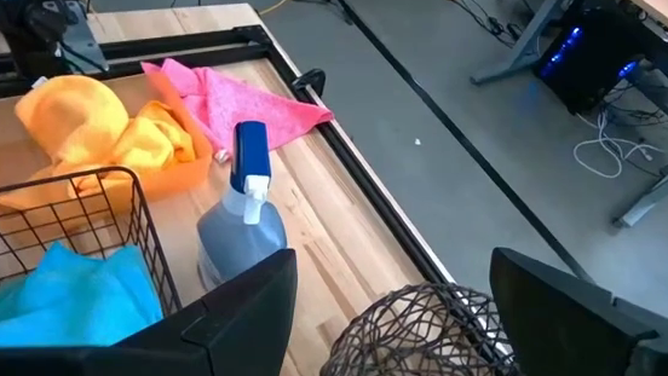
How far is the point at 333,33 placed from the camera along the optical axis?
2467 millimetres

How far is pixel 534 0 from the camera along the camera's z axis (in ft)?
10.683

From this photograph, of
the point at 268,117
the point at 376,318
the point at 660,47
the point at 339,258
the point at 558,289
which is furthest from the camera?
the point at 660,47

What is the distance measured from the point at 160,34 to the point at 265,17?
1.769 meters

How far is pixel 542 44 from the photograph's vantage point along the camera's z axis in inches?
112.76

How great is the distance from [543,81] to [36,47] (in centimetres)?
299.7

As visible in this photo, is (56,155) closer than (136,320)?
No

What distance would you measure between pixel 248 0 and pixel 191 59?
1958 millimetres

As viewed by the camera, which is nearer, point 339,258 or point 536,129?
point 339,258

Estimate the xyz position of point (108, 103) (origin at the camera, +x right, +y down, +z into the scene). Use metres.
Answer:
(-0.277, -0.104, 0.505)

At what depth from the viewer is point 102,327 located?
0.348m

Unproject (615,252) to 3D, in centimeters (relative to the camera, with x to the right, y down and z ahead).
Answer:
(149.5, 34.0, 196.8)

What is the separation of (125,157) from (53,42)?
22.4cm

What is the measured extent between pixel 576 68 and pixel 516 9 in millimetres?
1049

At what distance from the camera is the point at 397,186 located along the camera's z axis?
6.159ft

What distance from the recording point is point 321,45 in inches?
93.08

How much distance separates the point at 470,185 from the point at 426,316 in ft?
5.240

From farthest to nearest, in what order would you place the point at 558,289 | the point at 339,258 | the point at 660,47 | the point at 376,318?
1. the point at 660,47
2. the point at 339,258
3. the point at 376,318
4. the point at 558,289

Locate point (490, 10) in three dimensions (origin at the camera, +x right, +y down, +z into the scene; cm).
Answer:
(129.3, -146.4, 317.6)

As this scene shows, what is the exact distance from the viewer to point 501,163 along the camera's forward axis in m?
2.147

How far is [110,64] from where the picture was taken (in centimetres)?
68.3

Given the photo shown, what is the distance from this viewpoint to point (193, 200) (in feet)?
1.927

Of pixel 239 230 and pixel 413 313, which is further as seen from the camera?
pixel 413 313
